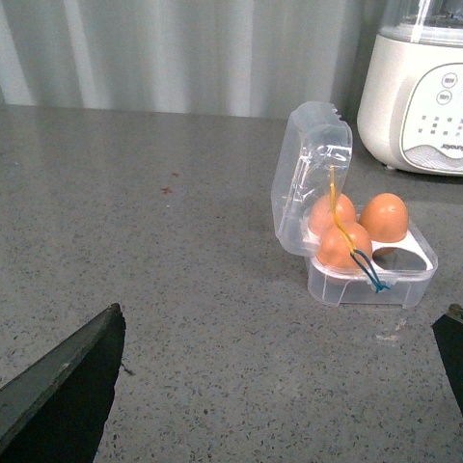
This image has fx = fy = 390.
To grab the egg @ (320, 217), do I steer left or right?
right
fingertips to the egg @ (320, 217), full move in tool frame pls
right by 4.9 cm / down by 6.4 cm / forward by 18.4 cm
